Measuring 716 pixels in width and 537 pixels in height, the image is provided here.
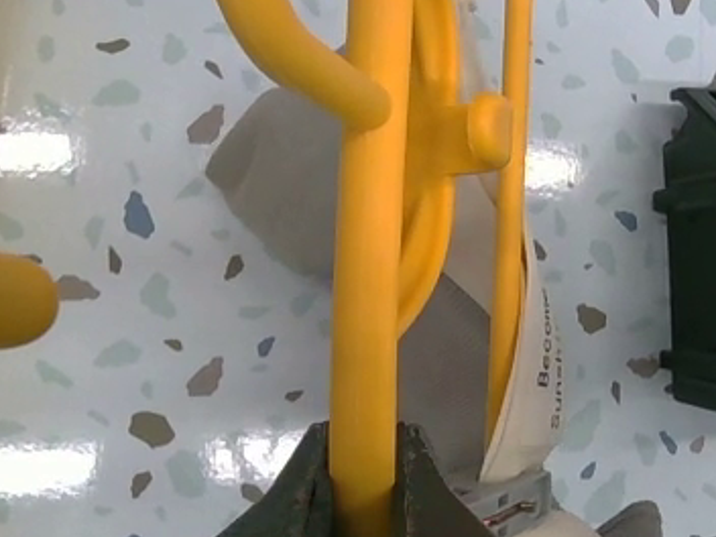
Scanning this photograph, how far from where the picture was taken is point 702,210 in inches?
15.55

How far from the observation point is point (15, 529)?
1.192ft

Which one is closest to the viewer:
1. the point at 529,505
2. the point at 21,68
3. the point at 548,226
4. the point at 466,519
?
the point at 466,519

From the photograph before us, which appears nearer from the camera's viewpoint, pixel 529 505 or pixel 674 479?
pixel 529 505

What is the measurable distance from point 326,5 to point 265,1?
13.04 inches

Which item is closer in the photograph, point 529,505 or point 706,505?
point 529,505

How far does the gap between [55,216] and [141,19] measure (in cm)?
9.8

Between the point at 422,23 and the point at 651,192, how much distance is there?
34.4 cm

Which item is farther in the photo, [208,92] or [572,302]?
[572,302]

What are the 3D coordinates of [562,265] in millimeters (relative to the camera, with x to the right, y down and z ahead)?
(111, -2, 422)

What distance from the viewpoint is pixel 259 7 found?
80mm

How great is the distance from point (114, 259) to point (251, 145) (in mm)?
82

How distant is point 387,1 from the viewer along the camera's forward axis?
10.7 centimetres

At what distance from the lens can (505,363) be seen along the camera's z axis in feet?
0.607

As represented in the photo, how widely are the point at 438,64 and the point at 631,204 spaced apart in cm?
33.5

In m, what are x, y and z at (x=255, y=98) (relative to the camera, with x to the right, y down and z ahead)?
(-0.048, -0.081, 0.388)

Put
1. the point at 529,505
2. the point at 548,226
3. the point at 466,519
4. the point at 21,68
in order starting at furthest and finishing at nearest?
the point at 548,226 > the point at 21,68 > the point at 529,505 > the point at 466,519

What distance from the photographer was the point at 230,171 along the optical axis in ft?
1.208

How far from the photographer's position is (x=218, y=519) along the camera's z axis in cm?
38.2

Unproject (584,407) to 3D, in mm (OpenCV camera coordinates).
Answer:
(125, 77, 424)

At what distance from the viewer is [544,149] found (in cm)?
42.0

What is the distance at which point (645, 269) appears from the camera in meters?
0.433

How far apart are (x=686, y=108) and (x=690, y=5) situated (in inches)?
2.31
